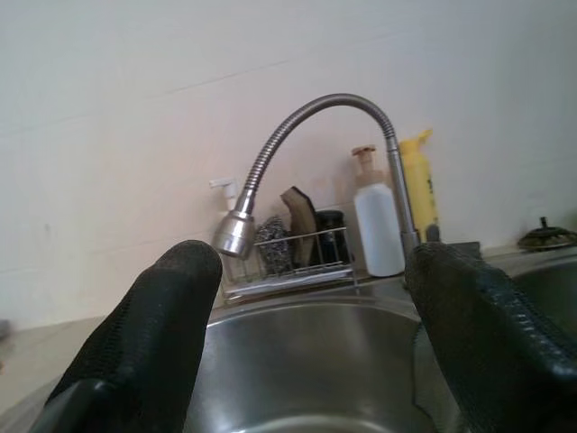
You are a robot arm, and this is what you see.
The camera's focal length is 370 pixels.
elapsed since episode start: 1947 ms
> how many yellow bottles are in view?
just one
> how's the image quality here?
a bit soft and dim
> Could you estimate how far the gooseneck faucet at pixel [298, 122] is from the camera? A rough figure will do. Reply in plain English.
Around 16 in.
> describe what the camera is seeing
A metal sink with a flexible curved faucet, a wire rack and some bottles behind it against a pale wall, with two dark gripper fingers in the foreground.
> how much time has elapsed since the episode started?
1947 ms
